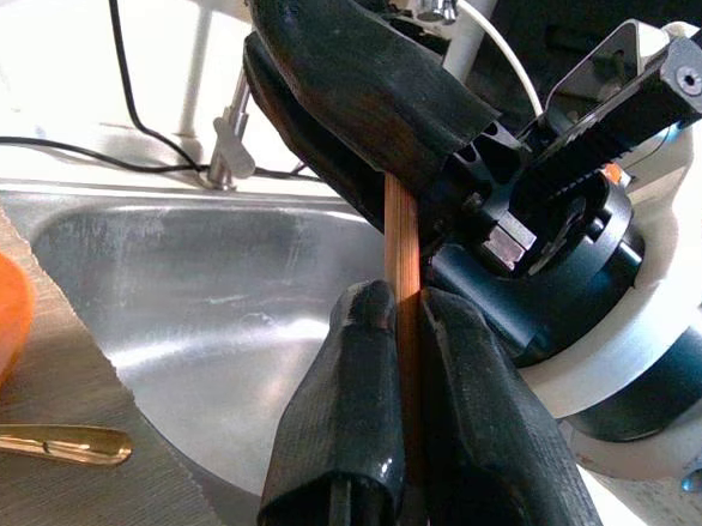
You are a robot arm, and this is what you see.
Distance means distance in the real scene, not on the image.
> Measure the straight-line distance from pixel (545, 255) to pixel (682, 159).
5.0 cm
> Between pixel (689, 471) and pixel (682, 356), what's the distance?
2.6 cm
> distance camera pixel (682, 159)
11.9 cm
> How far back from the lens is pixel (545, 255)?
10.4 cm
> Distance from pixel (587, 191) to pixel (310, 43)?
7.0 cm
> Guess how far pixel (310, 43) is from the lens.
10.2 cm
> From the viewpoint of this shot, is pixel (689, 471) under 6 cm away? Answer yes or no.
no
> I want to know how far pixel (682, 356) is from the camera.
10.6 cm
